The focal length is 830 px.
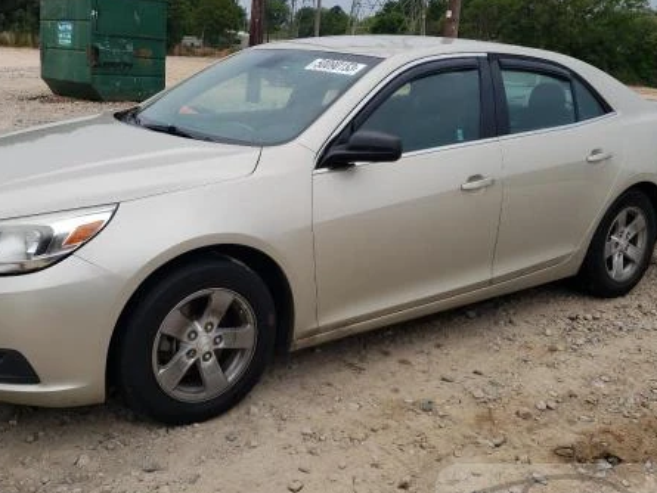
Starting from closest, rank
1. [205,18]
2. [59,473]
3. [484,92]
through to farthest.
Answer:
[59,473] < [484,92] < [205,18]

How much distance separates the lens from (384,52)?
13.5 feet

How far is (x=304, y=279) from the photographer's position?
11.5 feet

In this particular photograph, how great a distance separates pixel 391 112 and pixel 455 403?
1.37 m

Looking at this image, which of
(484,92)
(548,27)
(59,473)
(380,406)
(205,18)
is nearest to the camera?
(59,473)

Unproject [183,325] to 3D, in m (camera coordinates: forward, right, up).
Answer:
(3.21, -0.56, -0.31)

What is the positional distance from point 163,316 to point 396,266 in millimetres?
1203

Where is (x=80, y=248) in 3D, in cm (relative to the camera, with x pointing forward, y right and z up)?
(294, -89, -1)

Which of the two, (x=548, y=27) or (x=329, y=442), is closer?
(x=329, y=442)

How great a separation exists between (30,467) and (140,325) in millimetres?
670

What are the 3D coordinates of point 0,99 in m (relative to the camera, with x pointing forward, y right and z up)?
(14.62, -5.86, 2.63)

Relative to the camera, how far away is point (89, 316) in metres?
2.93

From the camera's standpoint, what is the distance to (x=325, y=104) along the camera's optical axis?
3.78 meters

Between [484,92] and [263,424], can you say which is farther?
[484,92]

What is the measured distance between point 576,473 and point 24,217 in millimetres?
2290

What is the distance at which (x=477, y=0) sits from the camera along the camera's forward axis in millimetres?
59711

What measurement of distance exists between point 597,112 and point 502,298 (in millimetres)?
1232

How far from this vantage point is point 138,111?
4.42 m

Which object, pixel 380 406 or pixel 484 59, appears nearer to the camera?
pixel 380 406

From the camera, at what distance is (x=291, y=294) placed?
3493 millimetres

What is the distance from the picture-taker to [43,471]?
3.03 m

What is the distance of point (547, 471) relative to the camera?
3.24 metres

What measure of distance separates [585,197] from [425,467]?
213 centimetres
